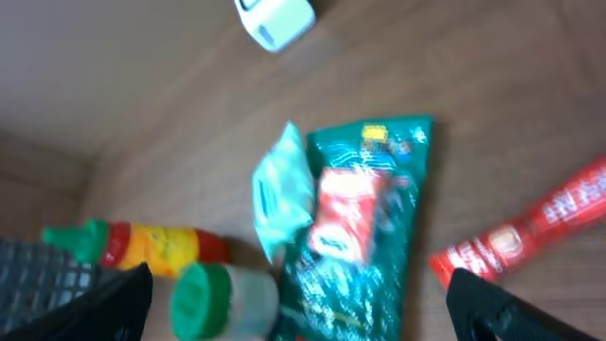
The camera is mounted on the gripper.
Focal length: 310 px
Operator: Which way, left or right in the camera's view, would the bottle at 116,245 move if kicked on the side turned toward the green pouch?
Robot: left
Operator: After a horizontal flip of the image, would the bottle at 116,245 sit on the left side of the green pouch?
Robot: no
